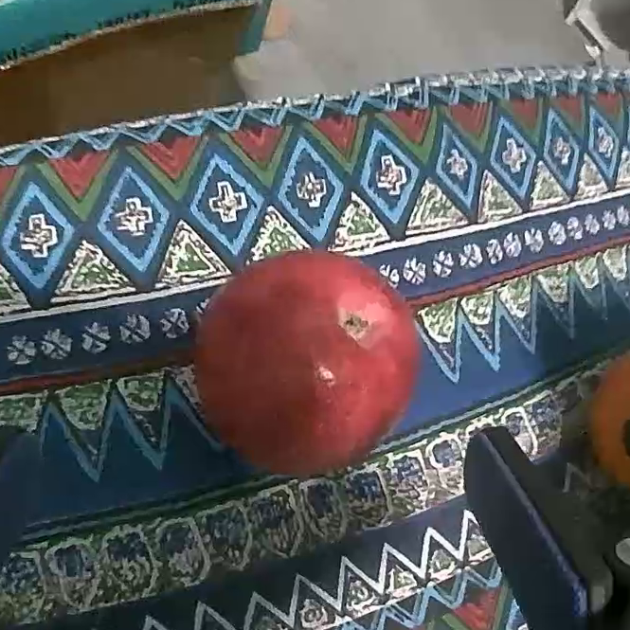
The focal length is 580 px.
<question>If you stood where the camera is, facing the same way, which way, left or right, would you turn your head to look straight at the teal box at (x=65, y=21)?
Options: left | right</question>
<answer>left</answer>
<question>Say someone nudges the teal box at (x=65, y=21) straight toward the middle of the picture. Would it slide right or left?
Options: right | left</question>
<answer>right</answer>
